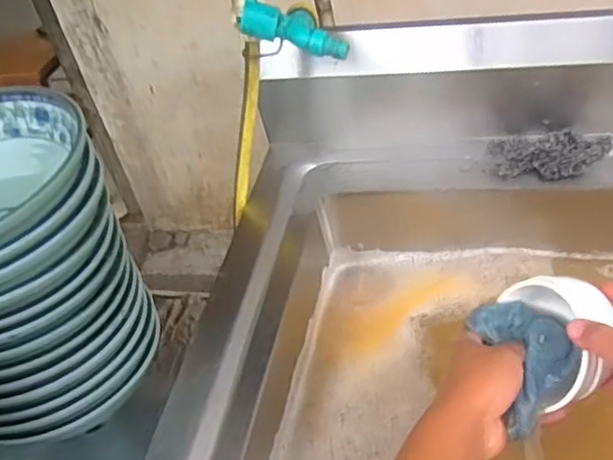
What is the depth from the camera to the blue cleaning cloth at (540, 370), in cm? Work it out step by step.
Edge pixels: (480, 305), (529, 436)
True span across the view ≈ 11.8 cm
Apparent span = √((529 − 480)² + (436 − 305)²) = 140 px
Focal length ≈ 630 px
Depth = focal length × true span ÷ apparent span = 630 × 11.8 ÷ 140 = 53.1 cm
